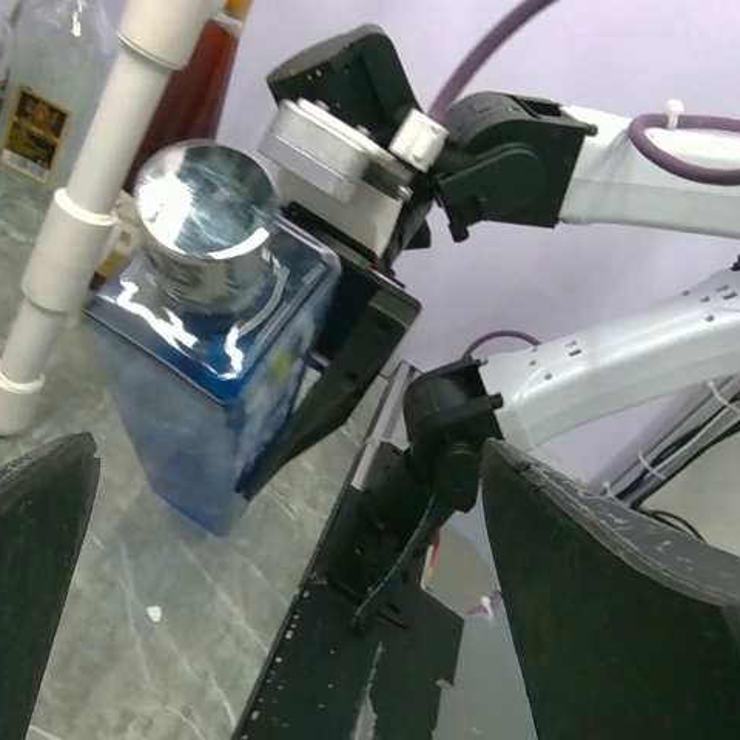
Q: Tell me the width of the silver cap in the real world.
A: roughly 3.1 cm
